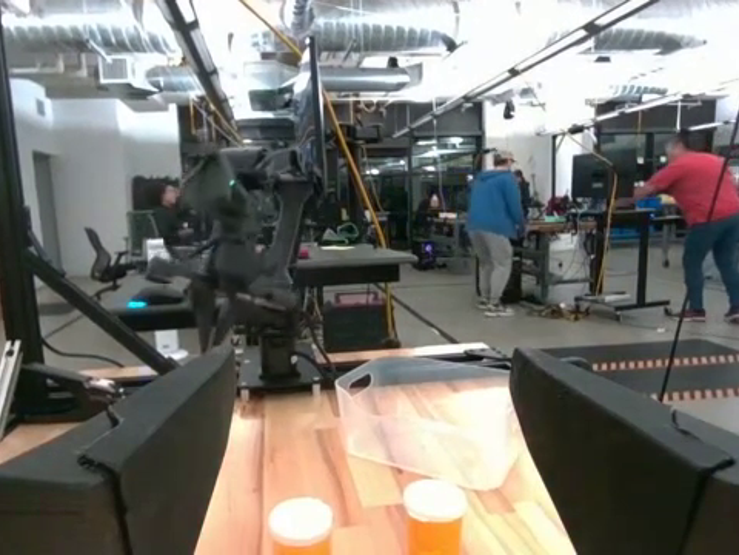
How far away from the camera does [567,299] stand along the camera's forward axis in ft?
14.54

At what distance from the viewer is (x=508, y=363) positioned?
2.629ft

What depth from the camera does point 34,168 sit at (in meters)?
4.82

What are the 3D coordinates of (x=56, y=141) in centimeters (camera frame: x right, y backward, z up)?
(-323.3, -489.3, 140.6)

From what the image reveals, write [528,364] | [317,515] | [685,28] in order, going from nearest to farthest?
[528,364] < [317,515] < [685,28]

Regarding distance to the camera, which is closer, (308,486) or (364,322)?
(308,486)

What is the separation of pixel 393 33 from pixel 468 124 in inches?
65.55

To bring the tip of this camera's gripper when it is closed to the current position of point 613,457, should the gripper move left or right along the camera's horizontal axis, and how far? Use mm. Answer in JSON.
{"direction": "right", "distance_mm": 34}

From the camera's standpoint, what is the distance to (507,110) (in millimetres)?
5422

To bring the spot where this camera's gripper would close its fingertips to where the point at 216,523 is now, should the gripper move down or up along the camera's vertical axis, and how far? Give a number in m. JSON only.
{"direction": "down", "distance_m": 0.205}

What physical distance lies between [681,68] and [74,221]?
6.45 meters

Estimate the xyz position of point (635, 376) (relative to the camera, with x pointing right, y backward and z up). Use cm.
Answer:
(150.2, -292.4, -56.5)

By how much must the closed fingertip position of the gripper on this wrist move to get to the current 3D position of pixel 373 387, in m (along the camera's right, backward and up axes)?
(0.002, -0.603, -0.138)

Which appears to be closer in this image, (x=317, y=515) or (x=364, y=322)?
(x=317, y=515)

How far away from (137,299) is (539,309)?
3890mm

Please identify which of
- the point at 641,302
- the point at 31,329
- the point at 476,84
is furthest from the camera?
the point at 476,84

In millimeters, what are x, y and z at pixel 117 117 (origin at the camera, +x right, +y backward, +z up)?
(-2589, -4932, 1638)

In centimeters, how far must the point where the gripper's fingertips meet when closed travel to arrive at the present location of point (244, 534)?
39.7

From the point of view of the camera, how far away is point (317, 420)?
65.8 cm

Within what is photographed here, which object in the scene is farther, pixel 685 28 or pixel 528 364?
pixel 685 28

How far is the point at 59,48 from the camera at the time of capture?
3.91 m

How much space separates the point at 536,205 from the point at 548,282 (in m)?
0.83

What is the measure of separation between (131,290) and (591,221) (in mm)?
3887

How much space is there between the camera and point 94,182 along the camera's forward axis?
497.3 centimetres

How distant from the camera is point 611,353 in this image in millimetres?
3333

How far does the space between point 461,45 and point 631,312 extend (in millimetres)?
2717

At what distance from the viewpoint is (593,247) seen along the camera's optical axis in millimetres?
4469
